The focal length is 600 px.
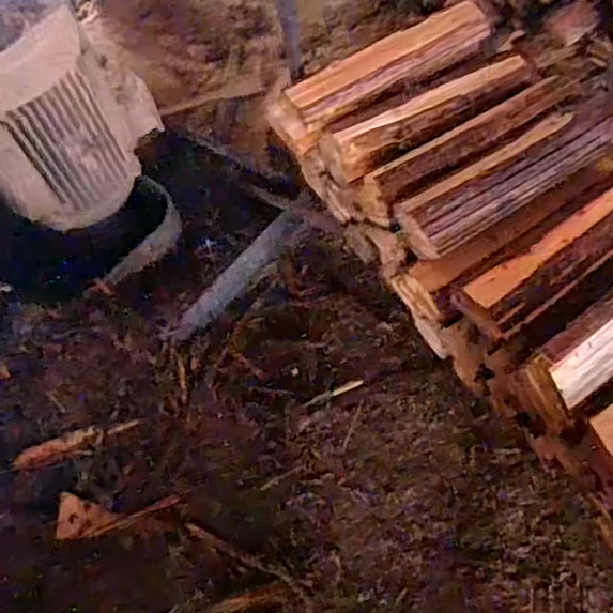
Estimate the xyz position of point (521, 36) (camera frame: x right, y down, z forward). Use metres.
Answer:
(0.637, -0.796, 1.774)

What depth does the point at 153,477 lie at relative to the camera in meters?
1.444

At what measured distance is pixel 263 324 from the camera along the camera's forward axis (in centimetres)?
169.5

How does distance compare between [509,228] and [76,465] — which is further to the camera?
[76,465]

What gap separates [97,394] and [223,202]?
0.703 metres

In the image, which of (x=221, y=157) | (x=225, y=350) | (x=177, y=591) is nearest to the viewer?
(x=177, y=591)

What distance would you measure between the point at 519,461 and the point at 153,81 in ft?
5.508

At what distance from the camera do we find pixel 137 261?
1593 mm

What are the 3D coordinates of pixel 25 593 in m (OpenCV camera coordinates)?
(-0.619, 0.635, 1.363)

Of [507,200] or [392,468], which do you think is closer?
[507,200]

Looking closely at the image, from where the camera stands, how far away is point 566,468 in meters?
1.086

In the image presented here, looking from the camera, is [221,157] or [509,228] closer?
[509,228]

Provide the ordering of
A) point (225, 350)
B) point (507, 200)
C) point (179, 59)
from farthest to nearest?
1. point (179, 59)
2. point (225, 350)
3. point (507, 200)

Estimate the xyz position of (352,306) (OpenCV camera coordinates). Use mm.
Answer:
(128, 1, 1653)

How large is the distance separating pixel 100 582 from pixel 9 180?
91.4cm

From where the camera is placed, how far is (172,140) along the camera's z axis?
1.948 meters

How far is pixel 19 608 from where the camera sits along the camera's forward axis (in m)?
1.354

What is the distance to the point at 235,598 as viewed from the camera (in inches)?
52.72

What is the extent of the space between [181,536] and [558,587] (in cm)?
84.9

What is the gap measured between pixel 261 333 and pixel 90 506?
1.970 ft

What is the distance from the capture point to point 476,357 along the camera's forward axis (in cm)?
121.9

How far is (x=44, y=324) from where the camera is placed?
1.456m

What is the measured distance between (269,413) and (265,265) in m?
0.430
